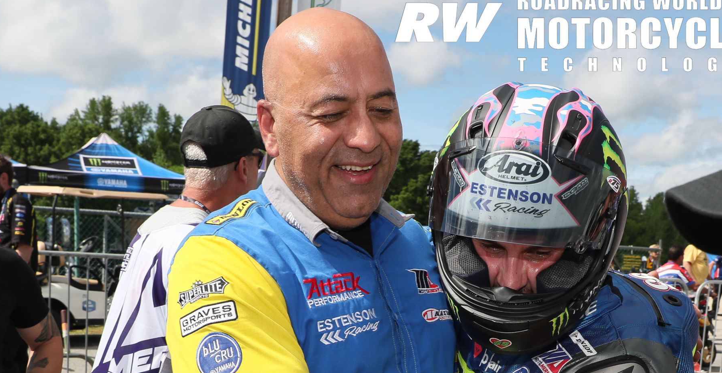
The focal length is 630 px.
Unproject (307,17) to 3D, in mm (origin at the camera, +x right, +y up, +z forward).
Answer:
(-165, 519, 1947)

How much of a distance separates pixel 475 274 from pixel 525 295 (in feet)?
0.58

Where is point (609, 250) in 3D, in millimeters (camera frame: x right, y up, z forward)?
(829, -214, 2112)

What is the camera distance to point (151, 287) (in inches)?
96.3

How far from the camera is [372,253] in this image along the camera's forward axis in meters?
2.04

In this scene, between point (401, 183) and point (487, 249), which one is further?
point (401, 183)

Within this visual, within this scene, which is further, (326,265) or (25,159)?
(25,159)

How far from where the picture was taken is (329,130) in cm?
187

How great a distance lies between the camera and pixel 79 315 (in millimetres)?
8694

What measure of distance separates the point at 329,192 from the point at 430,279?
1.55 feet

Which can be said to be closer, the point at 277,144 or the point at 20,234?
the point at 277,144

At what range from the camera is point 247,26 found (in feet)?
19.1

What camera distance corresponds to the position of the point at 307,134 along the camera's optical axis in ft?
6.17

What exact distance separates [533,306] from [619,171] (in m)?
0.54

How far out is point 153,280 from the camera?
2.45 metres

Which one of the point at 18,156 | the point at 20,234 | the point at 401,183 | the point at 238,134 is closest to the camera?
the point at 238,134

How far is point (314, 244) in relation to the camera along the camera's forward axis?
6.18ft

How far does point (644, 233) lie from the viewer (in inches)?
1994

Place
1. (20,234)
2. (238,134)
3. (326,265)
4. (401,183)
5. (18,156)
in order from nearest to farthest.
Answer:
(326,265)
(238,134)
(20,234)
(401,183)
(18,156)

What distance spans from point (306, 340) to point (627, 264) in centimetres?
1462

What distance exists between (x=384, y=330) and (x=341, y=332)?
146 mm

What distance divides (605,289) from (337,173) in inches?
37.9

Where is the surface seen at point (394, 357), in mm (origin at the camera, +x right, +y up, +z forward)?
(94, -485, 1787)
